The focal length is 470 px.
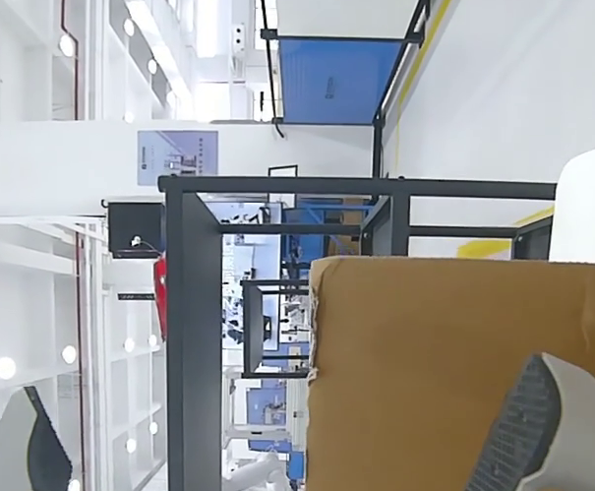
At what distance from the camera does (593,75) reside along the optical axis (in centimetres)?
152.0

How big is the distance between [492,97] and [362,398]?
239.6cm

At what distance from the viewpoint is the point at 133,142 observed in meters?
4.14

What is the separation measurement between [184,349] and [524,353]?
605 millimetres

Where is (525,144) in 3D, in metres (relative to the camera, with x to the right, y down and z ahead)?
(0.877, -0.377, 1.942)

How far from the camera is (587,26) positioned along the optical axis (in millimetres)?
1566

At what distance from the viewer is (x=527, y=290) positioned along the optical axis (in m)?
0.17

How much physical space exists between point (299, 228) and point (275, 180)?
38.1cm

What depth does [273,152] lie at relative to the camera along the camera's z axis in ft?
14.34

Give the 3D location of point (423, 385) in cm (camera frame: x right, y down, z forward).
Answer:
(4.7, 5.5, 17.7)

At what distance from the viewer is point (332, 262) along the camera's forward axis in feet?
0.59

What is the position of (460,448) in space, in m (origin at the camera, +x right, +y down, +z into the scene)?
(0.063, 0.081, 0.177)

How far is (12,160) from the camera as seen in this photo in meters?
4.11

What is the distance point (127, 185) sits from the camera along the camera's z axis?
4.14 meters

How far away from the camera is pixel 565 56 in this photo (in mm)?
1696
